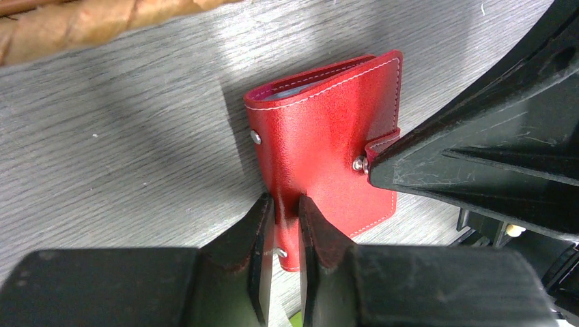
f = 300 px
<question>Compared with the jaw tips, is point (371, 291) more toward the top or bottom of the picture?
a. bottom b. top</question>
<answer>a</answer>
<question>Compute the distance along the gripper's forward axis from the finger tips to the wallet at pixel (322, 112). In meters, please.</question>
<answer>0.013 meters</answer>
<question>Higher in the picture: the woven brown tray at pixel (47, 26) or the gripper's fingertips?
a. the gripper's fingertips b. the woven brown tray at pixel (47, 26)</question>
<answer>b</answer>
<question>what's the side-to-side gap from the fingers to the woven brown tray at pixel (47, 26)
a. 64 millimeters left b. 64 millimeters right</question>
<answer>a</answer>
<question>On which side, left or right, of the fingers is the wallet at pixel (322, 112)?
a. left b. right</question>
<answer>b</answer>
